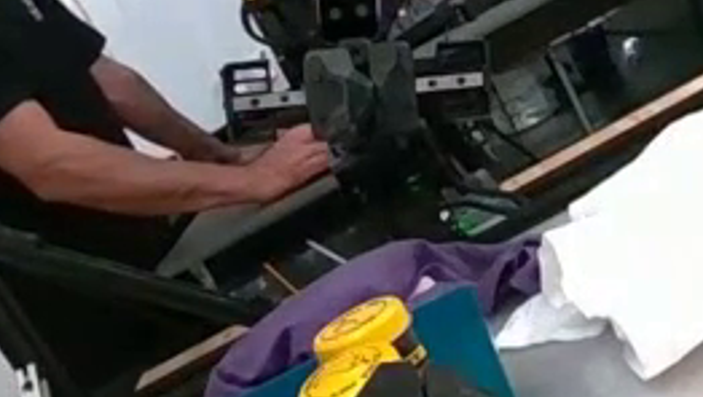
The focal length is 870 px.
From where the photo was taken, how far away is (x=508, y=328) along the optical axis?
0.59m

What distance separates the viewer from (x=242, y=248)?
112.2 centimetres

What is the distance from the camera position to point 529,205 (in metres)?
0.78

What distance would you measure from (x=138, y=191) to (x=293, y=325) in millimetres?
373

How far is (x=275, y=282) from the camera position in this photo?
1.04 metres

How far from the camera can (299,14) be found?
25.72 inches

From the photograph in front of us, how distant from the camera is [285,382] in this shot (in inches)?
21.36

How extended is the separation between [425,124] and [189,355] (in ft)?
1.26

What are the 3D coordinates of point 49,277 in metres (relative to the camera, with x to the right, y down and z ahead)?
(-0.275, 0.072, 0.792)

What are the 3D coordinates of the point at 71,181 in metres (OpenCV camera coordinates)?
(-0.288, -0.017, 0.899)

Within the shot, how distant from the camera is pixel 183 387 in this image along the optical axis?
2.731 feet

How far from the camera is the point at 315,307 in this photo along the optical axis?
2.078ft

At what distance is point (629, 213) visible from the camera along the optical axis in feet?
1.67

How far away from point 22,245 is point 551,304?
18.80 inches

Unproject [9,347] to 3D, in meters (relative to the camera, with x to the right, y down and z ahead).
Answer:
(-0.312, 0.136, 0.790)

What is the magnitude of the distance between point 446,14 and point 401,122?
0.60m
